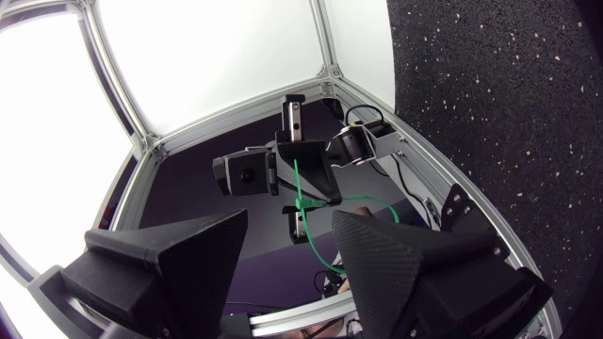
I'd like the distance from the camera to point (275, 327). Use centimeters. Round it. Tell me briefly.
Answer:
Point (275, 327) lies at roughly 21 cm from the camera.
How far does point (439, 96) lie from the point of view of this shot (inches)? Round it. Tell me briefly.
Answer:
Point (439, 96) lies at roughly 11 in from the camera.
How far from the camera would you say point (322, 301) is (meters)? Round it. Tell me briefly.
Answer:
Point (322, 301) sits 0.22 m from the camera.
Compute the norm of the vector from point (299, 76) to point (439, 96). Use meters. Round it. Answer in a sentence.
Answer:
Taking depth into account, point (299, 76) and point (439, 96) are 0.55 m apart.
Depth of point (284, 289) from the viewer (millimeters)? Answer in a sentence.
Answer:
Seen from the camera, point (284, 289) lies at a depth of 1572 mm.
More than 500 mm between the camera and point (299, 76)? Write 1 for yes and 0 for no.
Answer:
1
